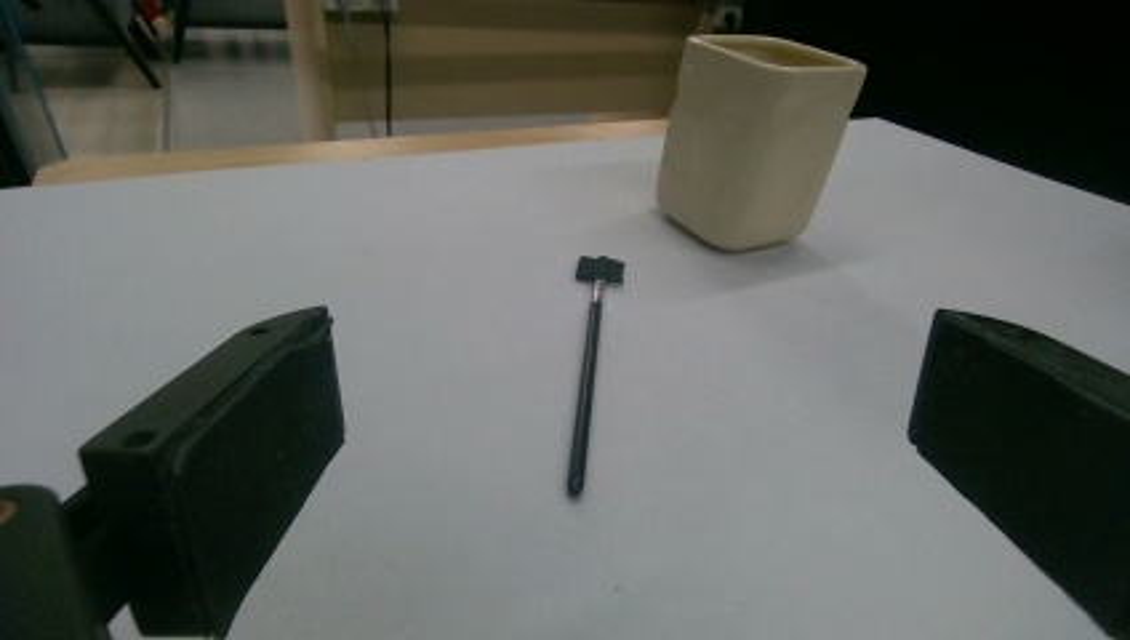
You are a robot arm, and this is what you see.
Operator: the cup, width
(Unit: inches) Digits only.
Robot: 3.8
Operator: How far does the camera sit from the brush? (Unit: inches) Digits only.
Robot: 9.6
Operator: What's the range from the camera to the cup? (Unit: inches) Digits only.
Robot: 11.9
